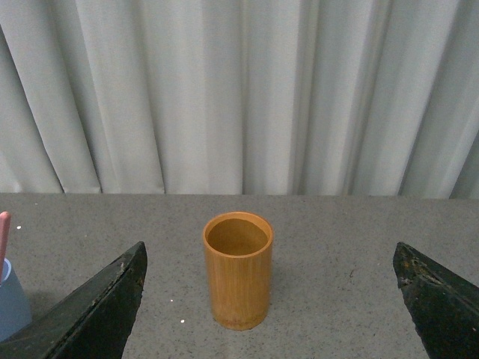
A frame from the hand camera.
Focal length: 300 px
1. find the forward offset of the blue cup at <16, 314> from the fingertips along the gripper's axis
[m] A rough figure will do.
0.14 m along the approach axis.
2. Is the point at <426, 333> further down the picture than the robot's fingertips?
Yes.
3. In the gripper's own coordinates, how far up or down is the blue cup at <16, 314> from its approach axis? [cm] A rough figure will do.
You'd move 23 cm down.
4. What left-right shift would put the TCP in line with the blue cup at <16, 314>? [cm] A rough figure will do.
Just about 26 cm to the left.
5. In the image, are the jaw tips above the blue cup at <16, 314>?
Yes.
